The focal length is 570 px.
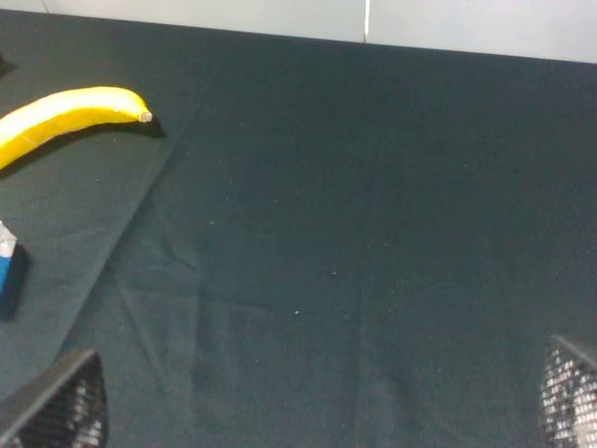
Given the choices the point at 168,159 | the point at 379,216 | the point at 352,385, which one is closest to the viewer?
the point at 352,385

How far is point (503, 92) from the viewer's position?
0.58 m

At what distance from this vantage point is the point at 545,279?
43.1cm

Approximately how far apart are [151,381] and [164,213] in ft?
0.51

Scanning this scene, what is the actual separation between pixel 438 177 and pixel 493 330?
0.511ft

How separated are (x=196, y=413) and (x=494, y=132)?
370 millimetres

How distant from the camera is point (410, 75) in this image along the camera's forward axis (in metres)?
0.61

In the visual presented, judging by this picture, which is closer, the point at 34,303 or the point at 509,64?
the point at 34,303

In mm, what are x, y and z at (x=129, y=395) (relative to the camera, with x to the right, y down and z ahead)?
(-115, 114, 384)

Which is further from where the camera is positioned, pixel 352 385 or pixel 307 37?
pixel 307 37

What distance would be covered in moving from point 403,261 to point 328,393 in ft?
0.41

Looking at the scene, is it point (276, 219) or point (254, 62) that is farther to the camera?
point (254, 62)

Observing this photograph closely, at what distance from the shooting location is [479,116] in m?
0.56

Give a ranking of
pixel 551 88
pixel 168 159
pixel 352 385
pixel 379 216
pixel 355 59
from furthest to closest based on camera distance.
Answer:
pixel 355 59
pixel 551 88
pixel 168 159
pixel 379 216
pixel 352 385

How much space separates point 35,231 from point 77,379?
43.0cm

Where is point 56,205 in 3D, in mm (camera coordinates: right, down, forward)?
(-214, -17, 503)

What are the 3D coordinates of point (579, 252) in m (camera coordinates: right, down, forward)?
(0.217, 0.021, 0.447)

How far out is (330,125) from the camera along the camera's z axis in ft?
1.84

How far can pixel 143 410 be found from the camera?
0.38 metres

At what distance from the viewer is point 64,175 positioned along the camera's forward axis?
0.53 metres

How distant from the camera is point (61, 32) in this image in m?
0.69

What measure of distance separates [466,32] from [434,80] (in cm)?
6.8

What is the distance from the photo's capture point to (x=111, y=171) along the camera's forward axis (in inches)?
20.87
